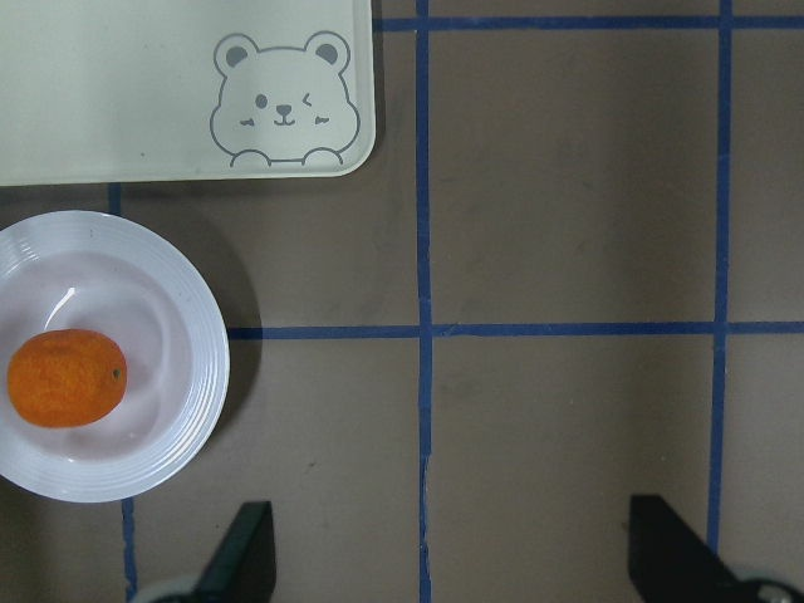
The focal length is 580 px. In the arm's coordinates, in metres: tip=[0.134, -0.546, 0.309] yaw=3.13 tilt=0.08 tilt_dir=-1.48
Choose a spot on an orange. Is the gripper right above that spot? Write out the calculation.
Orange: pixel (65, 373)
Spot straight below the gripper: (424, 368)
Offset right in the image ≈ -0.251 m
Offset up in the image ≈ 0.010 m
Image right, in the arm's axes = (cos(yaw), sin(yaw)) = (cos(3.13), sin(3.13)) = (-1.000, 0.012)
Image up, in the arm's axes = (-sin(yaw), cos(yaw)) = (-0.012, -1.000)
Move = offset right × image right + offset up × image up = -0.251 × (-1.000, 0.012) + 0.010 × (-0.012, -1.000) = (0.251, -0.013) m
Target = tip + move = (0.134, -0.546) + (0.251, -0.013) = (0.385, -0.559) m
Length of the move = √(0.251² + (-0.013)²) = 0.251 m
Lined up (within 0.02 m)? 0.251 ≥ 0.02, so no
